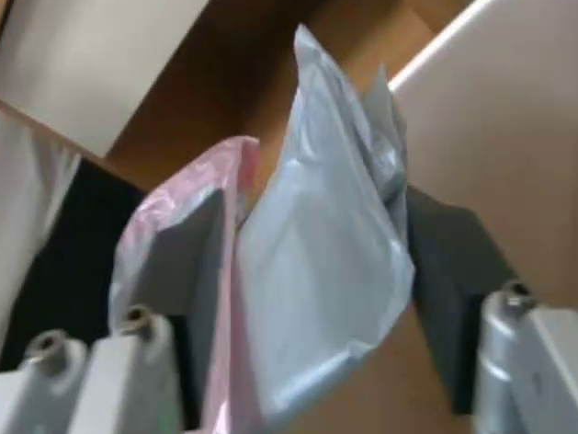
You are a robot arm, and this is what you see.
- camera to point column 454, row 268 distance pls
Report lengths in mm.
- about 99 mm
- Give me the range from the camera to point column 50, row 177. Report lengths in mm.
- about 580 mm
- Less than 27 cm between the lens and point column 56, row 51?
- no
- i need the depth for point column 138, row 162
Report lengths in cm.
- about 60.5 cm
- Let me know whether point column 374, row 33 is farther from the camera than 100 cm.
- no
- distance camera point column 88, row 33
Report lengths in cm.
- about 43.7 cm
